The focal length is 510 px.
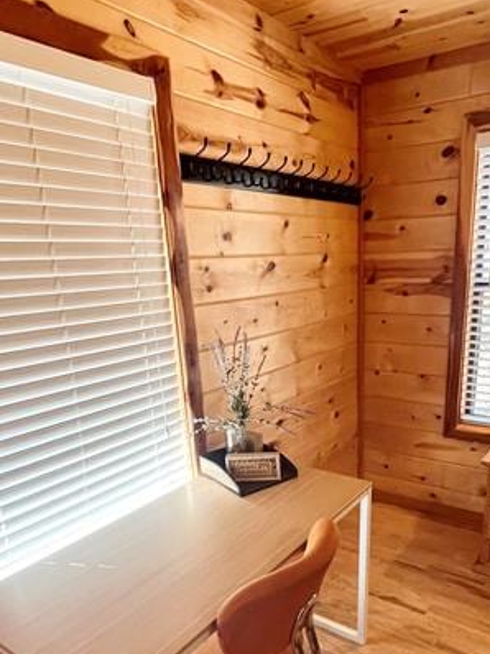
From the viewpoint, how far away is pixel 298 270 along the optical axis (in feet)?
7.98

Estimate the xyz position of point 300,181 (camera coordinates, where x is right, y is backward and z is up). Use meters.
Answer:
(0.26, -2.42, 0.61)

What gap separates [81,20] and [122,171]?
14.5 inches

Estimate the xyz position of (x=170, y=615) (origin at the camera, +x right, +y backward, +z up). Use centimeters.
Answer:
(-18, -110, -67)

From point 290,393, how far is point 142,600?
138cm

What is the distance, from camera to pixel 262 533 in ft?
4.72

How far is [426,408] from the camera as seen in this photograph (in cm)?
272

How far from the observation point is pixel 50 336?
1498mm

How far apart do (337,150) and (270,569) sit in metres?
2.07

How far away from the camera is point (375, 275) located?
286 centimetres

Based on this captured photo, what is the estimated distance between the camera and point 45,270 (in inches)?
58.9

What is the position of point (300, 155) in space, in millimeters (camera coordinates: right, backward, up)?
(256, -2420, 713)

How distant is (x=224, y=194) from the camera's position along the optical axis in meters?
2.06

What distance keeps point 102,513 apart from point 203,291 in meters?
0.86

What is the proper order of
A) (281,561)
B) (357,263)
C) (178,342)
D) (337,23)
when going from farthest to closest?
(357,263) → (337,23) → (178,342) → (281,561)

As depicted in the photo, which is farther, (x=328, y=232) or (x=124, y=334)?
(x=328, y=232)

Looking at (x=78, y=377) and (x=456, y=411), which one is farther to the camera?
(x=456, y=411)

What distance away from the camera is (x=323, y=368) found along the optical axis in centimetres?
264

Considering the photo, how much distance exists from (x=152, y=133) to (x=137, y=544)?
128cm

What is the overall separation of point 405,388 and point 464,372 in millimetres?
337

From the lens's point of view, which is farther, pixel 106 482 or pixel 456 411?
pixel 456 411

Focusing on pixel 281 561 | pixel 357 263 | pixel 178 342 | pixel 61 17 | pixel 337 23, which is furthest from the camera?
pixel 357 263

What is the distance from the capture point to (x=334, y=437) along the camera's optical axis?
2.76 metres
